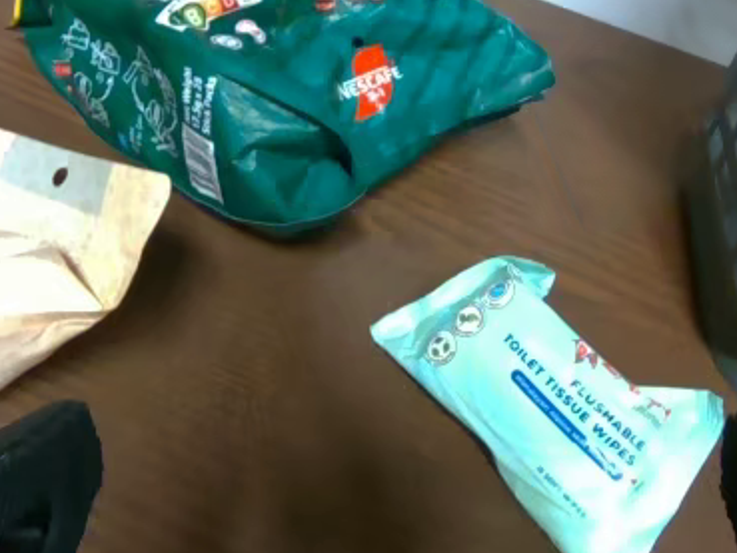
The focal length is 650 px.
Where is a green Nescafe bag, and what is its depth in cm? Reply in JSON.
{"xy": [272, 66], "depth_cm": 27.6}
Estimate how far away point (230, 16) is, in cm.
27.4
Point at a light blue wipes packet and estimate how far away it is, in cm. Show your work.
Pixel: (600, 444)
Endpoints: (463, 271), (673, 512)
Span in pixels = √((673 − 463)² + (512 − 271)²) = 320 px
Actual span ≈ 11.6 cm
Distance from the camera = focal length × actual span ÷ span in pixels = 650 × 11.6 ÷ 320 = 23.6 cm
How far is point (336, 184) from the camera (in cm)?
27.8
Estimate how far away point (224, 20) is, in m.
0.271
